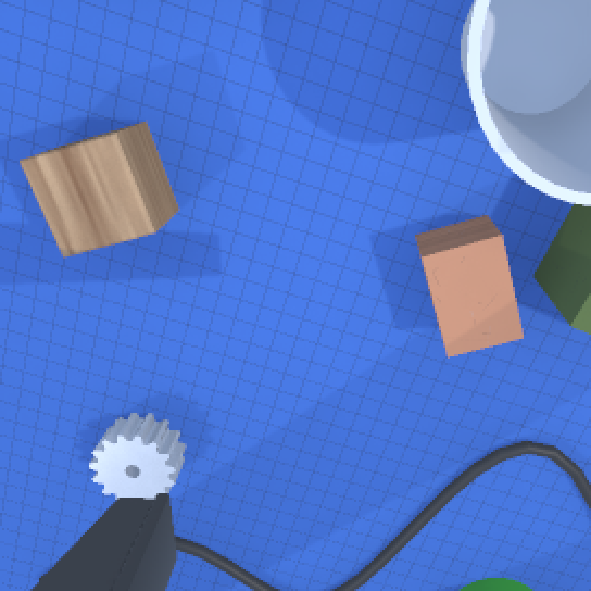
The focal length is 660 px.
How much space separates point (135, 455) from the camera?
0.28 meters

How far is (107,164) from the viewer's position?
0.22m

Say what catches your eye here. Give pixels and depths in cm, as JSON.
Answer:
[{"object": "gear", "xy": [137, 457], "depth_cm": 28.5}, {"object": "block", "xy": [470, 285], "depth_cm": 23.3}]

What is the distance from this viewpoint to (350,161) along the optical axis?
25.1cm

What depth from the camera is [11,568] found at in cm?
33.8

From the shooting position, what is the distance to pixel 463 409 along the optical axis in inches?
11.18

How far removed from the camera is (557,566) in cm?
31.0

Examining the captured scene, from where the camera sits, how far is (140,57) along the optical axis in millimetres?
245

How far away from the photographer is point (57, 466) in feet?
1.03
